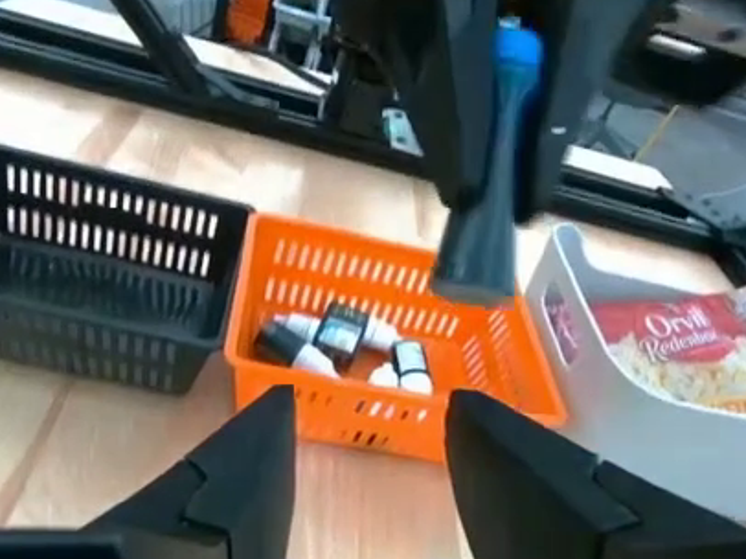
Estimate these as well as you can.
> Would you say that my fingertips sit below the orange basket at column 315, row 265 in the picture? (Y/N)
Y
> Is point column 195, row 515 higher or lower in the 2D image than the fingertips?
lower
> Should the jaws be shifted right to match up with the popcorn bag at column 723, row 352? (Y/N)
Y
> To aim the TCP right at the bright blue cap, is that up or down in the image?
up
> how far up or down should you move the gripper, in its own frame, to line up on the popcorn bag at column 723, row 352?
down: 0.082 metres
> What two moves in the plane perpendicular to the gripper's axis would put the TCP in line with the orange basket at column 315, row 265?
left: 0.009 metres, then down: 0.040 metres
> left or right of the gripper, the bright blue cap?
right
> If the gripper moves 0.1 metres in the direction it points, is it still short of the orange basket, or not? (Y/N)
Y
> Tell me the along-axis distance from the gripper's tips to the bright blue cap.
about 0.051 metres
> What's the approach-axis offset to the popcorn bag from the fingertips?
about 0.201 metres
